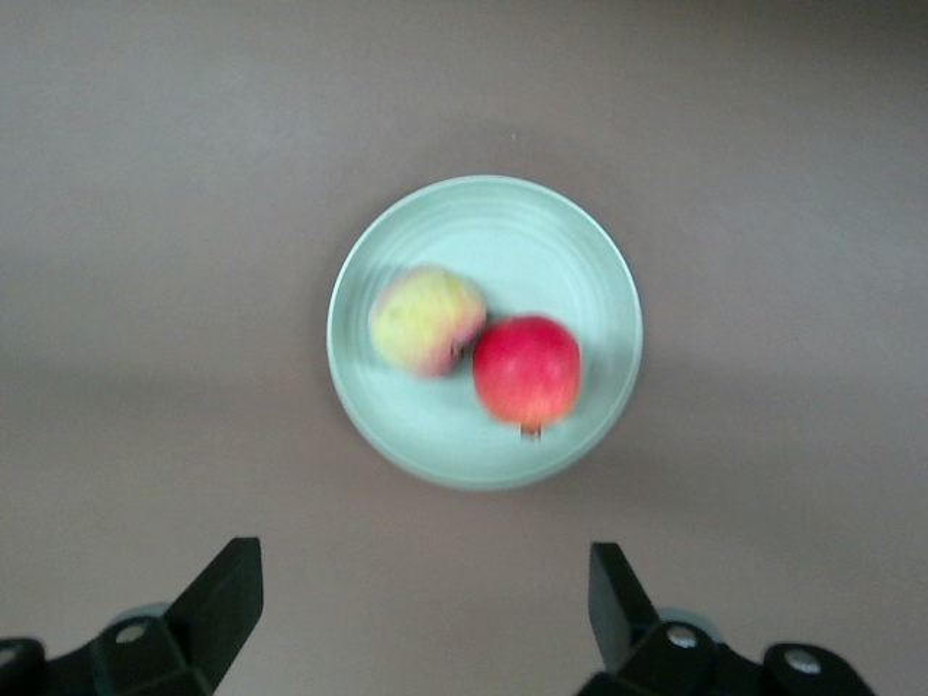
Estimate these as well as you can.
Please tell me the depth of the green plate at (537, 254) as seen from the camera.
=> 41.2 centimetres.
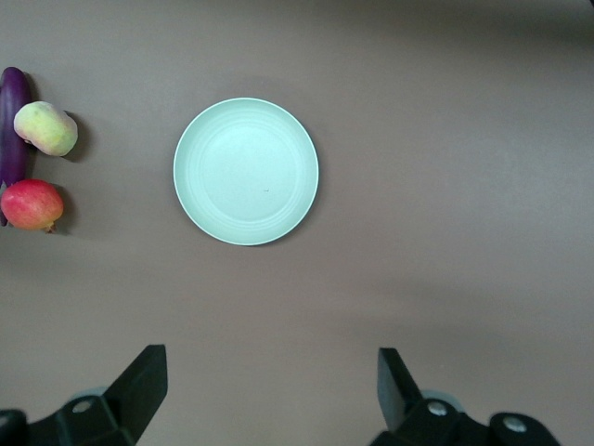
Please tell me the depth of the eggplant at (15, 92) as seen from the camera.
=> 53.8 centimetres.
